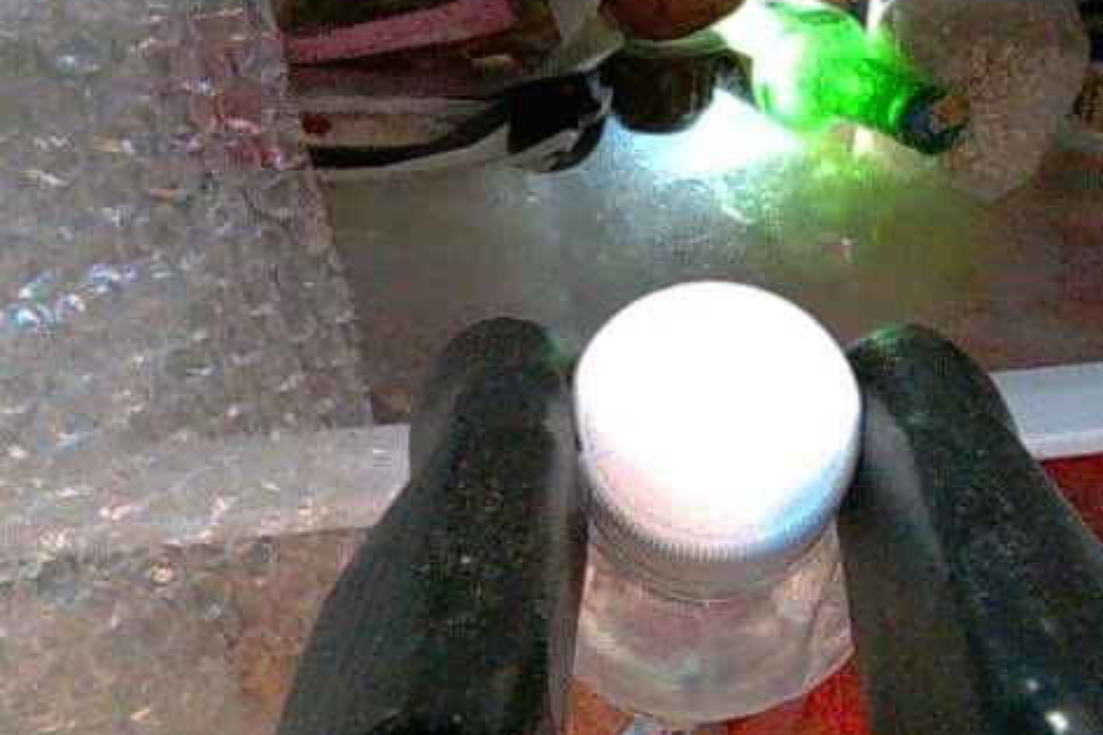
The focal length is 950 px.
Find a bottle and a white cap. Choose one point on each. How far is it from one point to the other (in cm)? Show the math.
Bottle: pixel (817, 75), depth ≈ 49.0 cm
White cap: pixel (714, 395), depth ≈ 8.8 cm
Difference in the image plane ≈ 16.4 cm
Depth difference = 49.0 − 8.8 = 40.2 cm
Total distance = √(difference in the image plane² + depth difference²) = √(16.4² + 40.2²) = 43.4 cm
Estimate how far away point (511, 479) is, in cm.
7.1
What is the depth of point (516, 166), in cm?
45.4
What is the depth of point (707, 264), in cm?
40.8
